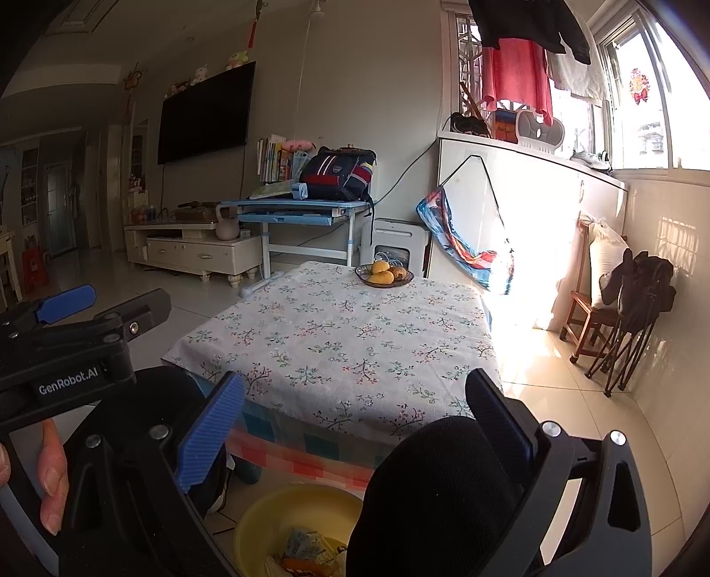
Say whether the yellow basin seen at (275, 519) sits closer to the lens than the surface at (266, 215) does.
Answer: Yep.
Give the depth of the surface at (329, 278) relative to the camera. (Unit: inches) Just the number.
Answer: 26.7
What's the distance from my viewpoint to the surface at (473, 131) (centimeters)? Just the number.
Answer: 126.2
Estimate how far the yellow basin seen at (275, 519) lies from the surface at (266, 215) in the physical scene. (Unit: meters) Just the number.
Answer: 1.303
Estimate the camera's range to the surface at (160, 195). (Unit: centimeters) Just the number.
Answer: 207.3
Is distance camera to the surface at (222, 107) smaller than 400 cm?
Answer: Yep.
